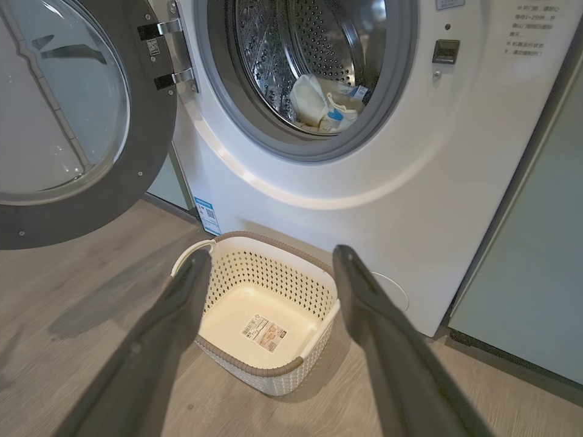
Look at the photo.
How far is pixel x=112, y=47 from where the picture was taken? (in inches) 15.7 in
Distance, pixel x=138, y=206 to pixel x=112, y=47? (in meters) 0.702 m
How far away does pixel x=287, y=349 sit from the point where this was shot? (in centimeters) 56.9 cm
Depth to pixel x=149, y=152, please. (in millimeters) 507 mm
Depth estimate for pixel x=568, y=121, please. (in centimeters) 26.9 cm
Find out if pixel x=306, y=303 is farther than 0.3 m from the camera yes
